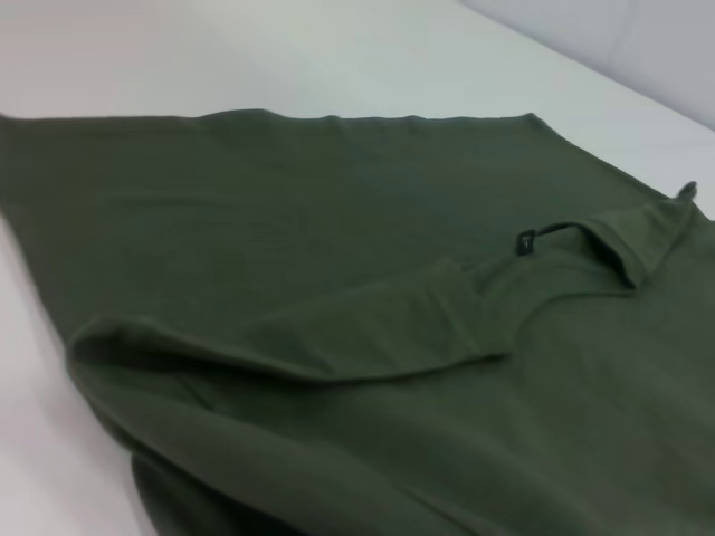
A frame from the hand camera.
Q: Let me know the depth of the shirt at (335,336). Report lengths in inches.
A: 12.7 in.
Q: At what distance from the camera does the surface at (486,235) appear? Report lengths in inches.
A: 18.1 in.
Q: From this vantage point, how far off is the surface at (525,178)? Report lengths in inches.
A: 22.2 in.
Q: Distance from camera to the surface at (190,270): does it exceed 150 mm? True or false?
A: True.
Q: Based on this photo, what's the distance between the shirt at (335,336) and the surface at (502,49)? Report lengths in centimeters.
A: 73.5 cm.
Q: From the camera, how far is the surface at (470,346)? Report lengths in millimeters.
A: 343 mm.
